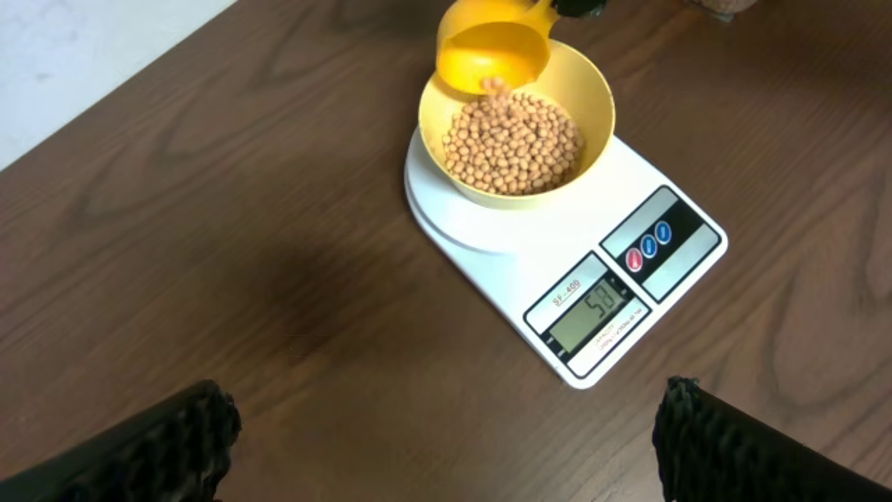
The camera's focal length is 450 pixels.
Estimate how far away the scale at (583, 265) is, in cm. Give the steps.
Real size ≈ 15.1 cm
Opposite edges: (476, 287), (621, 142)
Apparent size = √((621 − 476)² + (287 − 142)²) = 205 px
Depth = focal length × real size / apparent size = 450 × 15.1 / 205 = 33.1 cm
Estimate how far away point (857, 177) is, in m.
0.33
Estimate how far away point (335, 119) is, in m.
0.39
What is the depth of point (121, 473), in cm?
6.6
